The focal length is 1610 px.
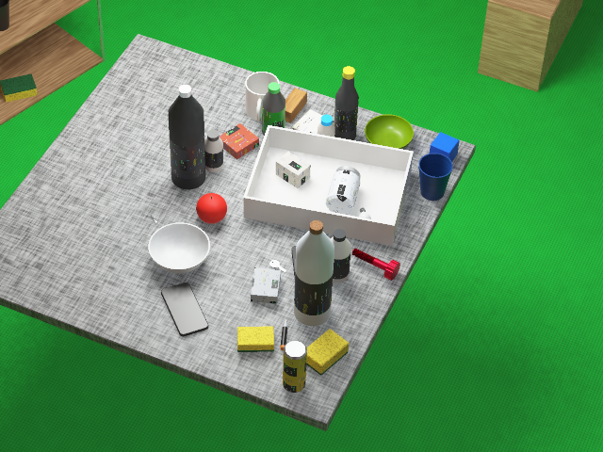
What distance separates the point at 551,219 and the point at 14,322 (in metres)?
1.649

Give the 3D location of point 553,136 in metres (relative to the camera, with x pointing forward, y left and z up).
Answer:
(5.189, -0.811, 0.289)

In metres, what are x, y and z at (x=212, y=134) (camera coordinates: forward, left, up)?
(4.069, 0.225, 0.232)

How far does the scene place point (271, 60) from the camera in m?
5.390

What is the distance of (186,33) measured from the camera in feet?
17.944

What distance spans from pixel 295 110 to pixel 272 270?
0.552 meters

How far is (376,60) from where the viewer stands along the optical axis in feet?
17.727

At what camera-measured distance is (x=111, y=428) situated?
4.401 metres

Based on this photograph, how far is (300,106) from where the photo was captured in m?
4.279

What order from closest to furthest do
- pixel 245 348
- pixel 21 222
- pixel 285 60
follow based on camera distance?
pixel 245 348
pixel 21 222
pixel 285 60

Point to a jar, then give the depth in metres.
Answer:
(343, 190), 4.007 metres

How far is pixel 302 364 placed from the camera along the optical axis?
3616 mm

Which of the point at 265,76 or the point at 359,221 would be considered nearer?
the point at 359,221

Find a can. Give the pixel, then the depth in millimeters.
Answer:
(294, 366), 3610 millimeters

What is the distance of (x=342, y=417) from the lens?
444.5cm

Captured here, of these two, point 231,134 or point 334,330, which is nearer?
point 334,330

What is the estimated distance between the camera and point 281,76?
17.520 ft

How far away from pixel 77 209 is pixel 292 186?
1.788 feet

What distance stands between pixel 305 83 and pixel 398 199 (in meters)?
1.317
